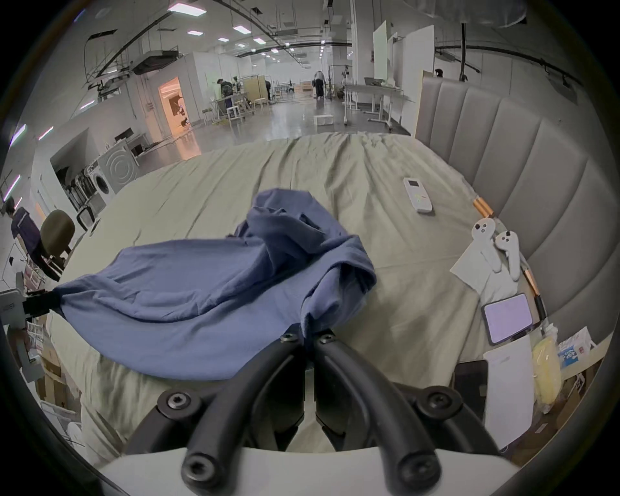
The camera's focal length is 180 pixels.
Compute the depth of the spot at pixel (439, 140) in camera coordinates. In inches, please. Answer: 21.8 inches.
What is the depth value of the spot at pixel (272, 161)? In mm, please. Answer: 593 millimetres.
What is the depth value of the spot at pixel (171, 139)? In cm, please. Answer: 422.2 centimetres.
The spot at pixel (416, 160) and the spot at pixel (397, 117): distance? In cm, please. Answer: 307.2 centimetres.
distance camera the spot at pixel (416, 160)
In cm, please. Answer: 55.2 centimetres.
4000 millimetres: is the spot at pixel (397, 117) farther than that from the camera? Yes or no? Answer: No.
